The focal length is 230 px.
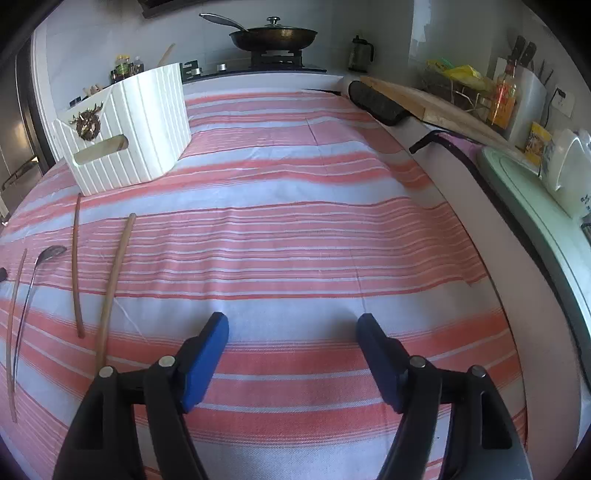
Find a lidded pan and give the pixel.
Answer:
(274, 37)

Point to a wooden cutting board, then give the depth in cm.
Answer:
[424, 99], 25.0 cm

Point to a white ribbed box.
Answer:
[129,132]

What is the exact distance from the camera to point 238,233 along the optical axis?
0.16m

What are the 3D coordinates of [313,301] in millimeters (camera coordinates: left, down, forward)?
(-12, 27, 128)

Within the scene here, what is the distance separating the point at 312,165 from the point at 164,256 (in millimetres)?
162

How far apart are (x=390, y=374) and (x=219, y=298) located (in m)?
0.10

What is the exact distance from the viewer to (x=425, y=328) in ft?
0.38

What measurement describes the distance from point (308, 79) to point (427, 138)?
0.46 m

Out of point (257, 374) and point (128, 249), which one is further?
point (128, 249)

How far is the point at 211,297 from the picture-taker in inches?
5.08

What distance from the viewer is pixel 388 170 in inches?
8.04

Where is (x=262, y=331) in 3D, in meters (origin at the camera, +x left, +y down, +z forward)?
(0.016, 0.041, 0.117)

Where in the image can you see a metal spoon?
(50, 252)

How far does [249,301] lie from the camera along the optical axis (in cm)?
12.8

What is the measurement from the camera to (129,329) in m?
0.11

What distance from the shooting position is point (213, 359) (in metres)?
0.09

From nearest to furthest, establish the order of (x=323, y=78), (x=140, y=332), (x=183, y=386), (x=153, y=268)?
(x=183, y=386) < (x=140, y=332) < (x=153, y=268) < (x=323, y=78)

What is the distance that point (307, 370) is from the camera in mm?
104

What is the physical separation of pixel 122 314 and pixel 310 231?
0.14 meters

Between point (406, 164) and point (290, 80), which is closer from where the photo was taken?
point (406, 164)
